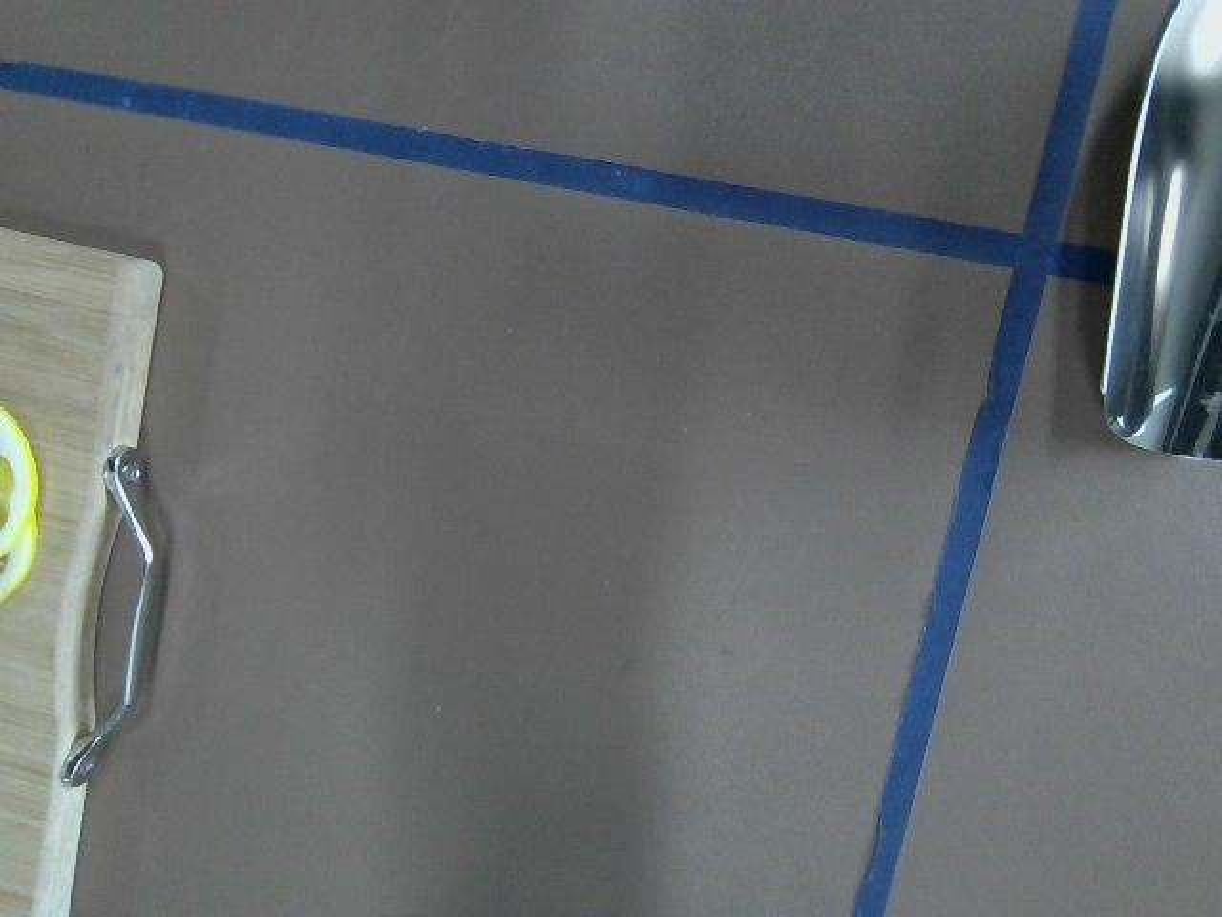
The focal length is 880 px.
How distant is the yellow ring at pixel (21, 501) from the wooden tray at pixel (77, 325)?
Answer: 6.1 centimeters
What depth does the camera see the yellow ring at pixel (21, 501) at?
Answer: 29.1 centimeters
